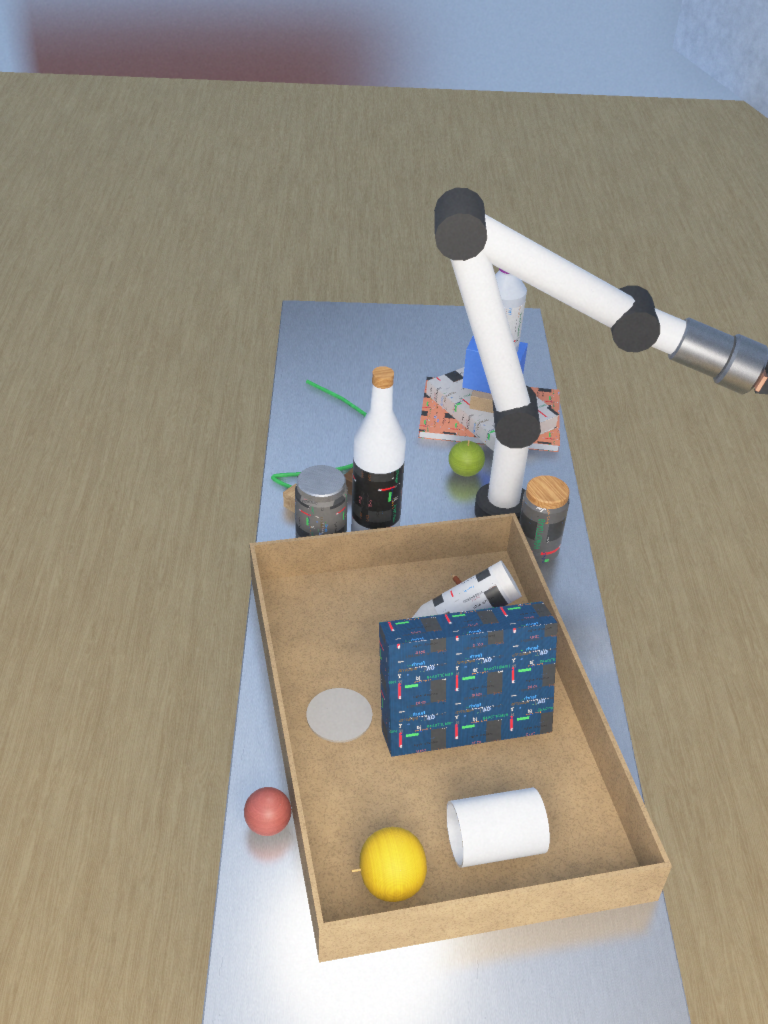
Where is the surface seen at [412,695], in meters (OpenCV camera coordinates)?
(0.035, 0.227, 1.387)

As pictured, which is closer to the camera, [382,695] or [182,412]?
[382,695]

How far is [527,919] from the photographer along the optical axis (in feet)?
4.16

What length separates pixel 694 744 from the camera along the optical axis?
2.65 meters

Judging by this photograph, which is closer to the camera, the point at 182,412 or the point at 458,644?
the point at 458,644

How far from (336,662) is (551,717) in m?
0.31

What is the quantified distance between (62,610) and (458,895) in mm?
1840

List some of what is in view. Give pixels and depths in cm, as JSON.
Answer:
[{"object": "mug", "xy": [497, 827], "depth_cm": 127.0}, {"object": "coaster", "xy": [339, 715], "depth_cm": 147.9}]

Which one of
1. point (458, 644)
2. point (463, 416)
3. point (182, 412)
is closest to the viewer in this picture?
point (458, 644)

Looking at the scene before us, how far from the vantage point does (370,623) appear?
63.34 inches

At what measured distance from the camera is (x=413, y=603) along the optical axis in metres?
1.64

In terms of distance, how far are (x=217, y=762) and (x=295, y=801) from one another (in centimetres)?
130.3

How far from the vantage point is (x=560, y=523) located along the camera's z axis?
1670 millimetres

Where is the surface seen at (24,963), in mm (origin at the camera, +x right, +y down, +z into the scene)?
(-701, 880, 2190)

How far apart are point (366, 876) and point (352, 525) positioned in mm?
615

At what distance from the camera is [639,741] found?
2652 mm

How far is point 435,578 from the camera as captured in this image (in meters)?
1.68

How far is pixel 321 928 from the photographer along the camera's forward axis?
46.63 inches
